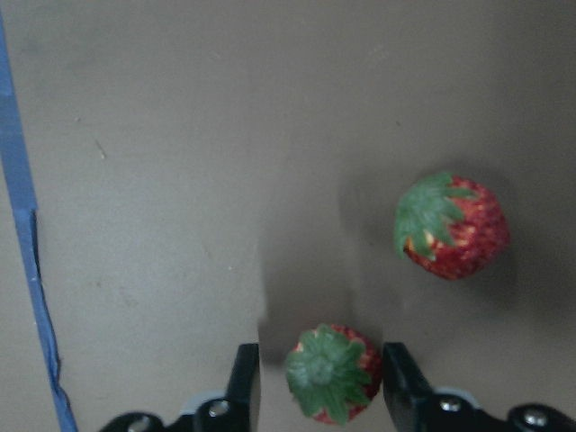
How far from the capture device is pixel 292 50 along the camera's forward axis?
0.134 meters

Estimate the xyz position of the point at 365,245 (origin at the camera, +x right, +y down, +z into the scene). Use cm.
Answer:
(2.7, 1.0, 14.7)

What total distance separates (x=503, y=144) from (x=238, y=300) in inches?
4.17

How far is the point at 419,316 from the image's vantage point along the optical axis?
0.152 meters

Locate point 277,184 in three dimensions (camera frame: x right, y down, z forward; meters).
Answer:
(-0.004, -0.011, 0.144)

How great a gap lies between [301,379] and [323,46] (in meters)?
0.106

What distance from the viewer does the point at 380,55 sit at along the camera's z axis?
0.437ft

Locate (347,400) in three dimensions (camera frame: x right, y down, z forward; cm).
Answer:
(1.8, 5.6, 12.7)

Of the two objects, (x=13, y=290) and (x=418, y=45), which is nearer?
(x=418, y=45)

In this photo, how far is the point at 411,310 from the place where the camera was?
15.2 cm

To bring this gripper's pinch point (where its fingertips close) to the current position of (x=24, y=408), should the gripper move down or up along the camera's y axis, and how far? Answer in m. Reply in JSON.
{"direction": "down", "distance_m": 0.020}

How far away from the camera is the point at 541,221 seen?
0.143 m

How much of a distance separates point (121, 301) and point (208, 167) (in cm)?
6.1

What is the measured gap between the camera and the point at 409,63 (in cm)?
13.3

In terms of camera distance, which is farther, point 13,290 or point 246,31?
point 13,290

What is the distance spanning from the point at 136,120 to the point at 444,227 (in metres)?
0.105

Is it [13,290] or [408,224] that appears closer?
[408,224]

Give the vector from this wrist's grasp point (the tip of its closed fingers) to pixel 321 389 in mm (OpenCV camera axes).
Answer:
(-2, -5, -33)

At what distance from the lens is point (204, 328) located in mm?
158

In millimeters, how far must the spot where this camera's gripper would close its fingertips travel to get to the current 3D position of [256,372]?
30

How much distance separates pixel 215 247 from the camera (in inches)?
5.91

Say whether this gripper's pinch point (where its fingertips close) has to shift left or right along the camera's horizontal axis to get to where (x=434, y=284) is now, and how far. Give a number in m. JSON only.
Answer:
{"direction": "right", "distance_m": 0.040}

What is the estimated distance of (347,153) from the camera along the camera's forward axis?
0.461 feet

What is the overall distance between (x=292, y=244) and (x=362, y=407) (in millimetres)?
57

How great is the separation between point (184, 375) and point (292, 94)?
11.3 centimetres
